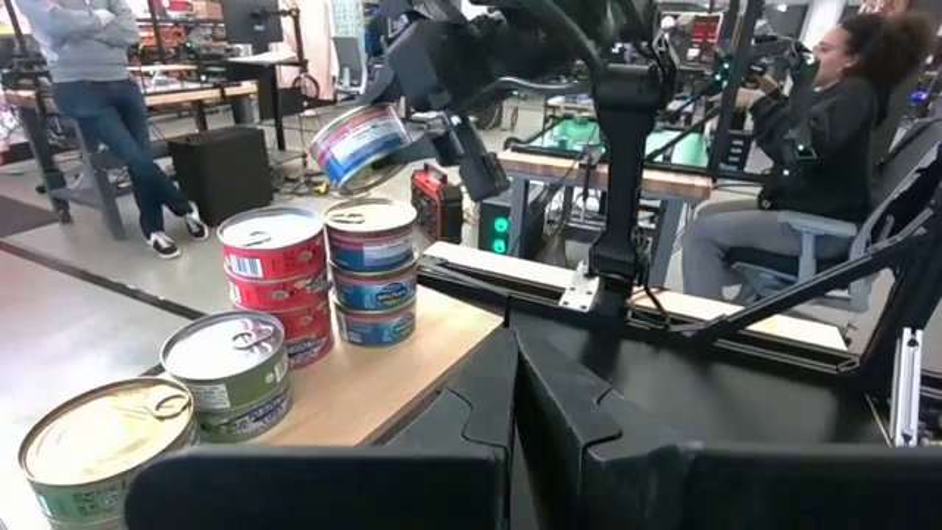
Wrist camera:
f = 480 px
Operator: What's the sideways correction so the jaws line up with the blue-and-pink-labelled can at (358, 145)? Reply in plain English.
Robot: With respect to the gripper tips, the lateral displacement of the blue-and-pink-labelled can at (358, 145) is 10.4 centimetres left.
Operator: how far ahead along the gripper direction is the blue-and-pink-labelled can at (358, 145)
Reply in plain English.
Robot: The along-axis distance from the fingertips to the blue-and-pink-labelled can at (358, 145) works out to 29.5 centimetres.
